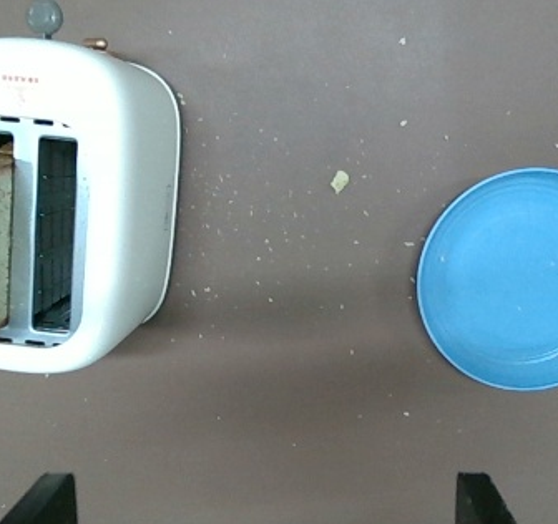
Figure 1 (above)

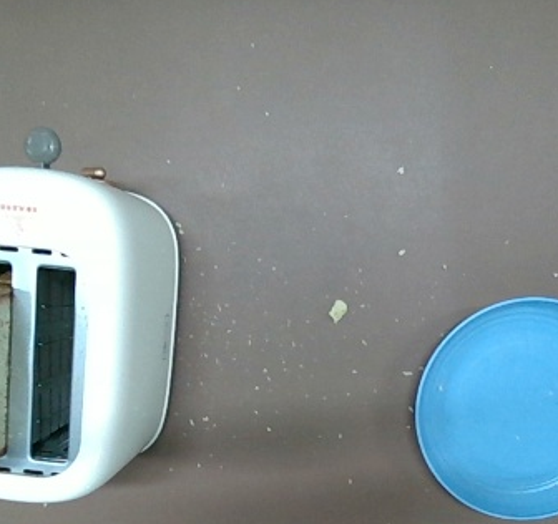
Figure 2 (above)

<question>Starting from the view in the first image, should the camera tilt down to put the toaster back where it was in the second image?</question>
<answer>No.</answer>
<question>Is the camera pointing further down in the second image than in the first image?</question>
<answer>No.</answer>
